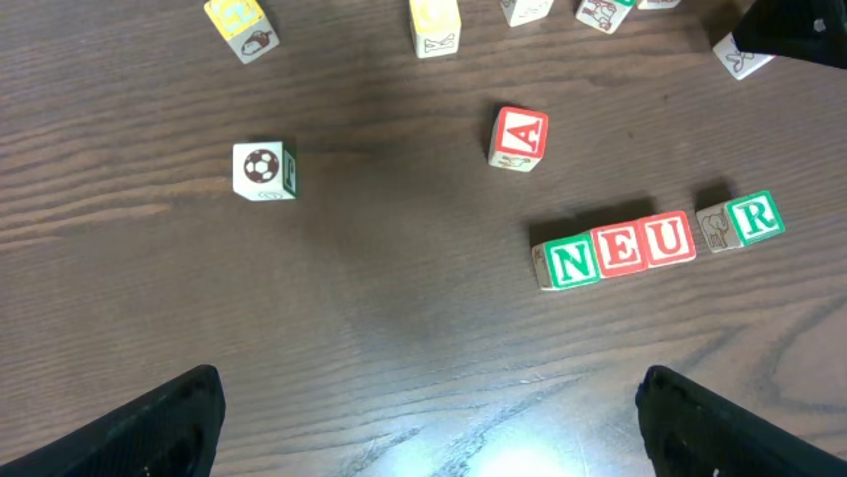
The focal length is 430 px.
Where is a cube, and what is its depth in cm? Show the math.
Location: (262, 160)
Edge pixels: (234, 173), (296, 170)
Apparent span = sqrt((296 - 234)**2 + (173 - 170)**2) = 62 px
Physical span ~ 3.7 cm
Distance = focal length * physical span / apparent span = 430 * 3.7 / 62 = 25.7 cm
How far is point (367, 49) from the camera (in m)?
0.30
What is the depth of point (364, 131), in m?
0.29
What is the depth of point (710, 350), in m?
0.28
